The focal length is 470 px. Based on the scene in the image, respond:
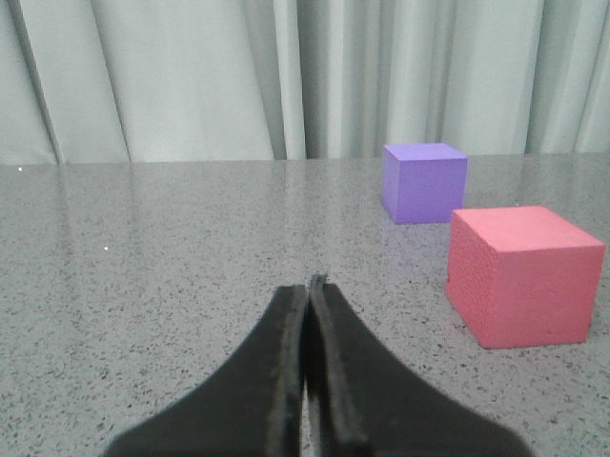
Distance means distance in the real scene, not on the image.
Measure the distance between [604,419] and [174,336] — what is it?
0.22 m

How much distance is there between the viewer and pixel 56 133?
2.046 ft

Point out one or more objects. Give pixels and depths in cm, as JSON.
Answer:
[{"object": "purple foam cube", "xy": [424, 182], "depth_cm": 41.2}, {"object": "pink foam cube", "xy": [523, 274], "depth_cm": 24.1}]

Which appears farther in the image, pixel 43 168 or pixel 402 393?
pixel 43 168

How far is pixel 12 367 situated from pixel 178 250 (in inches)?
5.84

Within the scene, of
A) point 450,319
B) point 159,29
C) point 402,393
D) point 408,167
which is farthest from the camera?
point 159,29

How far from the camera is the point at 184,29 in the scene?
23.43 inches

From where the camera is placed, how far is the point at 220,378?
7.4 cm

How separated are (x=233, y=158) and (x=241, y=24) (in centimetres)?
17.4

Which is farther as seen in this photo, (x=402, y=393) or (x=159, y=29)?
(x=159, y=29)

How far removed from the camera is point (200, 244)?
0.39m

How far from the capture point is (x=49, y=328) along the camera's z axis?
281mm

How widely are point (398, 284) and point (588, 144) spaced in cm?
48.9

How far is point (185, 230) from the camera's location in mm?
418

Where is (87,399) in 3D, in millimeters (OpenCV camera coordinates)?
(-105, 92, 226)

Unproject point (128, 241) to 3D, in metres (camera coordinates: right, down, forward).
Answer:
(-0.150, 0.029, 0.398)

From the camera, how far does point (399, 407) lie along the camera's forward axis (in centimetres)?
6.5

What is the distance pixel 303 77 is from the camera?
64.4 cm
